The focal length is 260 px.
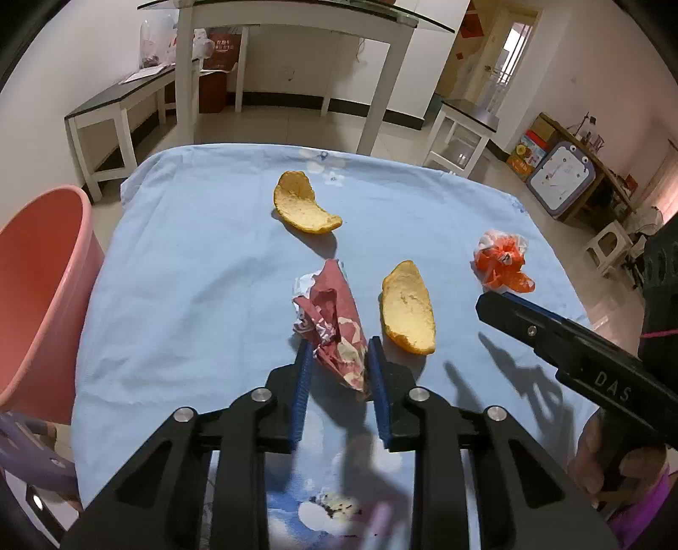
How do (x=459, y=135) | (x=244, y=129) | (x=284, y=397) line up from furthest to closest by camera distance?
(x=459, y=135), (x=244, y=129), (x=284, y=397)

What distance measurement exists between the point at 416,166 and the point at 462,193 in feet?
0.23

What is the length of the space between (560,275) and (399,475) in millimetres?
322

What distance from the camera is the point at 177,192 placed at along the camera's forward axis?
0.19 meters

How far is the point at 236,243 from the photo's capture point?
0.598 ft

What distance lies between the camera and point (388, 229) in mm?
230

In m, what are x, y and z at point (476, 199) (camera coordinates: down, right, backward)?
(-0.103, 0.176, -0.295)

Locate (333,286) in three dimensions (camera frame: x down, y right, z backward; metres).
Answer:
(0.004, -0.004, -0.143)

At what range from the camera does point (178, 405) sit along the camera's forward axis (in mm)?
111

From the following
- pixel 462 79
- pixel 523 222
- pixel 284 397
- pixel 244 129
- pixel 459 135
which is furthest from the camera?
pixel 462 79

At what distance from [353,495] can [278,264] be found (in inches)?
6.17

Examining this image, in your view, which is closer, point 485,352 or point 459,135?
point 485,352

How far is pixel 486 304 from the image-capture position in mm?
132

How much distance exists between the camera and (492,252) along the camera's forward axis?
20.6 cm

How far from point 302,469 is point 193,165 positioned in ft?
0.87

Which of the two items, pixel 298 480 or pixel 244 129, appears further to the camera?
pixel 244 129

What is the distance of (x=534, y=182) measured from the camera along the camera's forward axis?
5.977 ft

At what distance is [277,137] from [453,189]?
49.69 inches

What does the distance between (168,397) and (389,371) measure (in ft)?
0.40

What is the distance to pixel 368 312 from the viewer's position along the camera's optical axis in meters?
0.18

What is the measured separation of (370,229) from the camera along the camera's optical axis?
225 millimetres

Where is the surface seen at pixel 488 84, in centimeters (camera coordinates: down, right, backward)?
(-238.7, 182.4, -213.3)

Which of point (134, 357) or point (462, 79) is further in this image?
point (462, 79)
